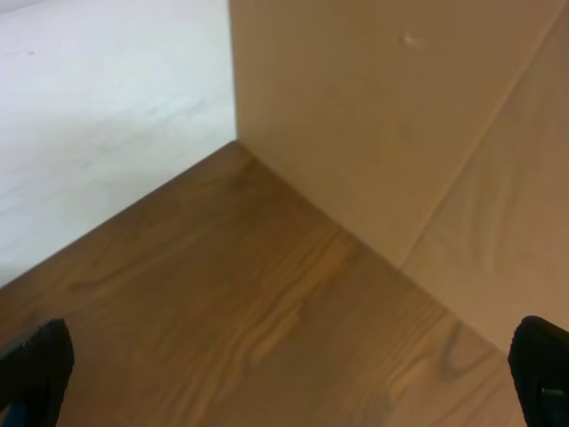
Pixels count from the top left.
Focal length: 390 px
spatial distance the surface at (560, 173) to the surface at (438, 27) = 0.182 m
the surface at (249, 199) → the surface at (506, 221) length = 0.430 m
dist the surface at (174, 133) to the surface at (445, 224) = 0.456 m
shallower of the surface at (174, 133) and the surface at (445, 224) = the surface at (445, 224)
